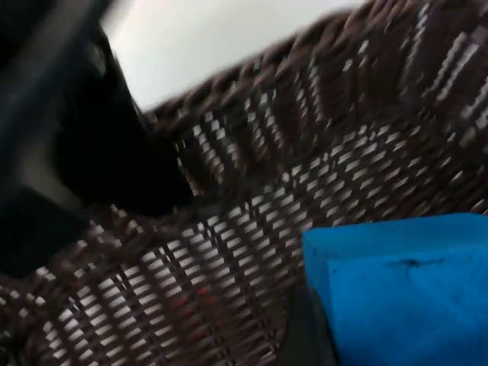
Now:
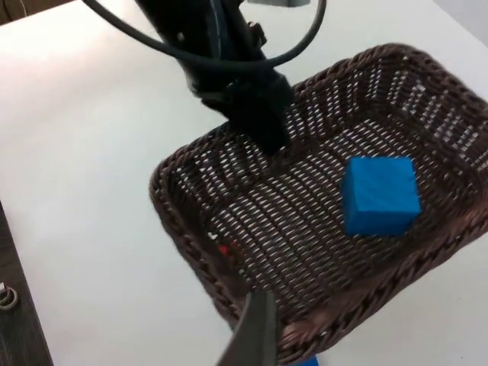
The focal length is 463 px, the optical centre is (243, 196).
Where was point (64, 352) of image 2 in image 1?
out of view
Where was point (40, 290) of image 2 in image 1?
out of view
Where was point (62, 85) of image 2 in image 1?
out of view
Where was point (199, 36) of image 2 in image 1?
out of view
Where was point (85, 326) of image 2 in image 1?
out of view
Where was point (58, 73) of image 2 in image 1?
out of view
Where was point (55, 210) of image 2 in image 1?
out of view
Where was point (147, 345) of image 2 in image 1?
out of view
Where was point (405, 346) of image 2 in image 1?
out of view
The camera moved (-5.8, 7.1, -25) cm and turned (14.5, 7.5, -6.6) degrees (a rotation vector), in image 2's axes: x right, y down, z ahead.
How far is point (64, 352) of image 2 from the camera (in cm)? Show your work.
Match in image 1: out of view, so can't triangulate
Estimated depth: about 46.7 cm
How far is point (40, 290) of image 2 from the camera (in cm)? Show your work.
Match in image 1: out of view, so can't triangulate
Estimated depth: about 50.0 cm
